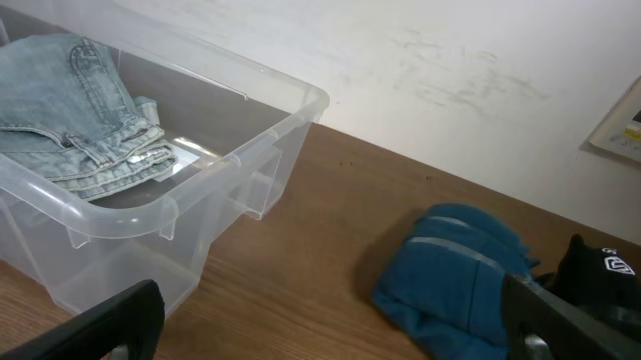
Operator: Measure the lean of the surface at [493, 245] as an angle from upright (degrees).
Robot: 79
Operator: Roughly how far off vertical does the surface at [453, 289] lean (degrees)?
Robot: 59
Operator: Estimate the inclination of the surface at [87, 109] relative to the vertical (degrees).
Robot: 57
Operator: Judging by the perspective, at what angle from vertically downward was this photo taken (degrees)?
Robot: 58
